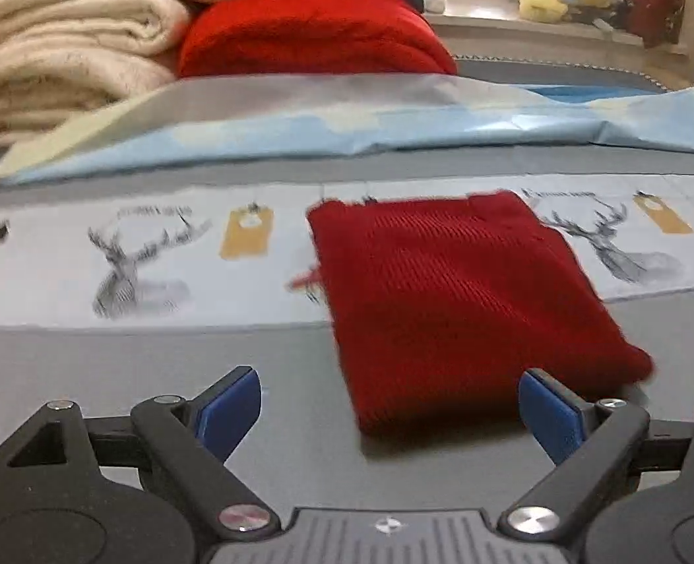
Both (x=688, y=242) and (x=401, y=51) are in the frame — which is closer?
(x=688, y=242)

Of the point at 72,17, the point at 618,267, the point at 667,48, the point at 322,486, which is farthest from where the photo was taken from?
the point at 667,48

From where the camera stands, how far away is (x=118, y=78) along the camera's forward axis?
86.6cm

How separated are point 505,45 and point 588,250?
1053mm

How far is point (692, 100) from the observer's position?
895 millimetres

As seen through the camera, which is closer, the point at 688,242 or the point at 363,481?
the point at 363,481

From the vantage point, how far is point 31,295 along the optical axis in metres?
0.544

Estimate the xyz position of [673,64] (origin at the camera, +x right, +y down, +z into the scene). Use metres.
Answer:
(1.139, -0.759, 1.323)

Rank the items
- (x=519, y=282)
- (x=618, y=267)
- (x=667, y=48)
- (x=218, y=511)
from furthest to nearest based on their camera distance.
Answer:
1. (x=667, y=48)
2. (x=618, y=267)
3. (x=519, y=282)
4. (x=218, y=511)

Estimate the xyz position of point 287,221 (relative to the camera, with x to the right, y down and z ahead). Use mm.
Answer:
(-82, -81, 662)

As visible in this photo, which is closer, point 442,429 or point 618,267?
point 442,429

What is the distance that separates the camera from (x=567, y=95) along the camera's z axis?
1.028 metres

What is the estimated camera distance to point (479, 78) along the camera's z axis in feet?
3.961

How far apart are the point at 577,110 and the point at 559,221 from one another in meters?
0.459

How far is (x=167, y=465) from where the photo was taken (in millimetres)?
76

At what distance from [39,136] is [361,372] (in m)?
0.981

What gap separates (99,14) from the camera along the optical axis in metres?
0.855

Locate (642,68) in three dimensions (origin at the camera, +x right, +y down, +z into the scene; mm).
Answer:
(1010, -734, 1353)

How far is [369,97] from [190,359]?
68.7cm

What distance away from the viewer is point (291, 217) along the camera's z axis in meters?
0.670

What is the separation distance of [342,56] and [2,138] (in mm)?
838

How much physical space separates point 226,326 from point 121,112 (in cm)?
59.1

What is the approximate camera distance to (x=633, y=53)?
4.369ft
